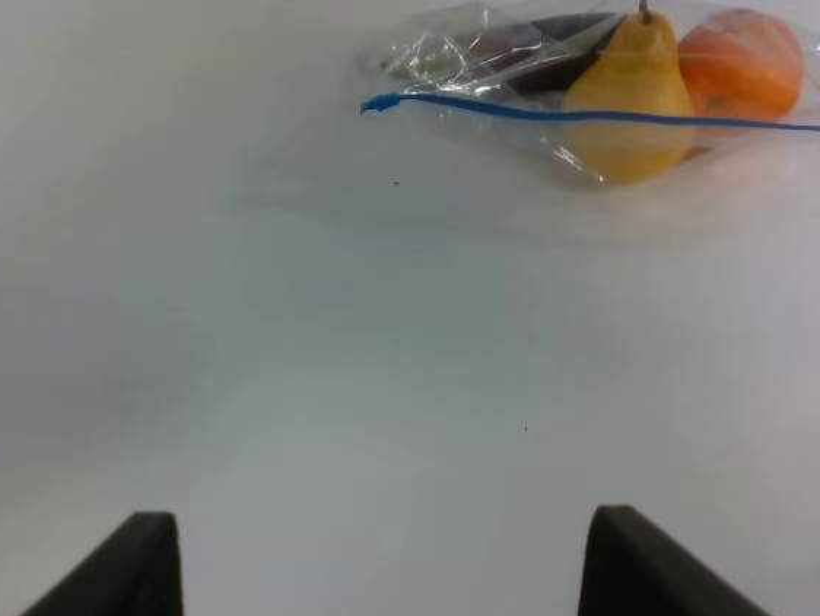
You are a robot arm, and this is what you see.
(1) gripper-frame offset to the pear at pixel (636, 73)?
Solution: Go 0.139 metres to the right, 0.030 metres up and 0.370 metres forward.
